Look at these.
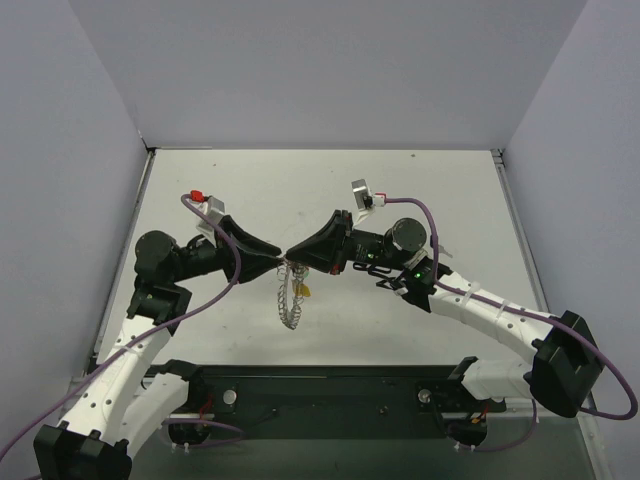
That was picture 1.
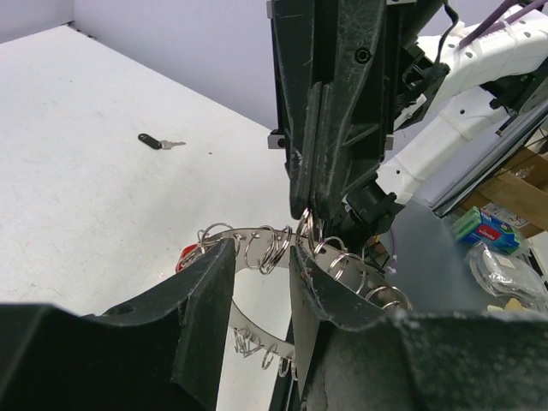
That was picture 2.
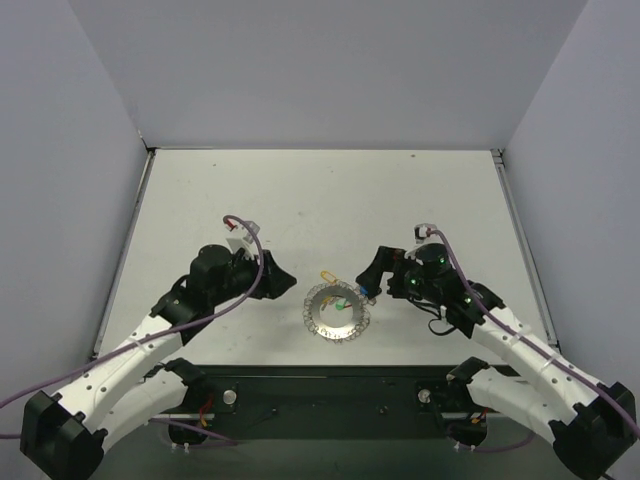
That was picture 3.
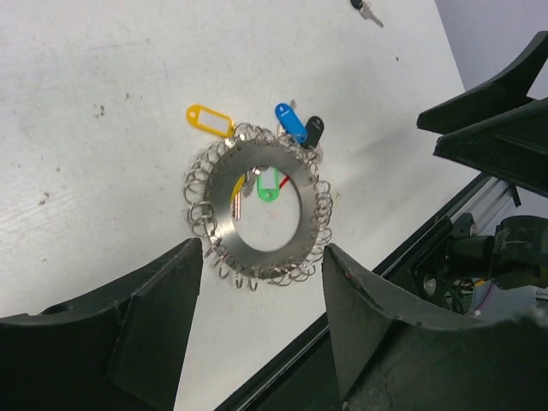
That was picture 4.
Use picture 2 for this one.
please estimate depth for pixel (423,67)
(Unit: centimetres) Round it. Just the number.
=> 30
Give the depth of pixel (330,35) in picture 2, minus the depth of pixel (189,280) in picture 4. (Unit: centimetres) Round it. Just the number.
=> 4
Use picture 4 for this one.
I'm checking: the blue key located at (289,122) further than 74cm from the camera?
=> no
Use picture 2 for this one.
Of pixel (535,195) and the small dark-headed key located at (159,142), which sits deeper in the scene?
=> pixel (535,195)
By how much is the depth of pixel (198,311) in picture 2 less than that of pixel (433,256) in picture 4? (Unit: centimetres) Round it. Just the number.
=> 41
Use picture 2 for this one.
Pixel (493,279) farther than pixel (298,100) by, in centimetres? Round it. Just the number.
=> 53
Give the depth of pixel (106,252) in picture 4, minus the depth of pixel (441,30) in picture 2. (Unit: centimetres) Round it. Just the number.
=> -34
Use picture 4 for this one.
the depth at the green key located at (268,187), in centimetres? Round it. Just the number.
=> 34
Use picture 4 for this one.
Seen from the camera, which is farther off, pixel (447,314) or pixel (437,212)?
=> pixel (437,212)
